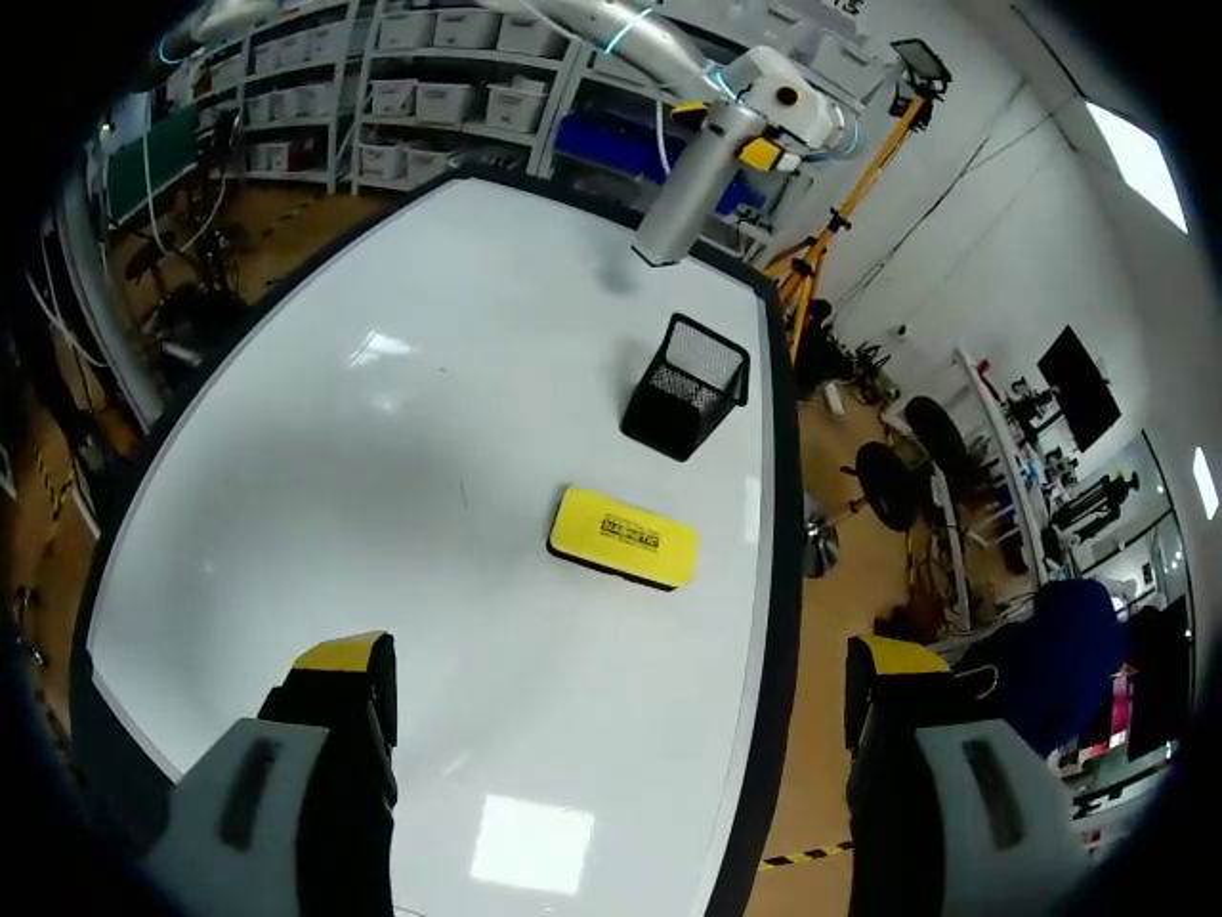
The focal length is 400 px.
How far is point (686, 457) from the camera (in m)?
0.375
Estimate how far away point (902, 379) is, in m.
2.513
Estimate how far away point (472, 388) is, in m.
0.339
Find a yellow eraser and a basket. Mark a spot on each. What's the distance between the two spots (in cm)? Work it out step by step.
Yellow eraser: pixel (600, 533), depth ≈ 28.6 cm
Basket: pixel (694, 383), depth ≈ 29.6 cm
Offset across the image ≈ 13.1 cm
Depth offset = 29.6 - 28.6 = 1.0 cm
Distance = √(offset across the image² + depth offset²) = √(13.1² + 1.0²) = 13.1 cm
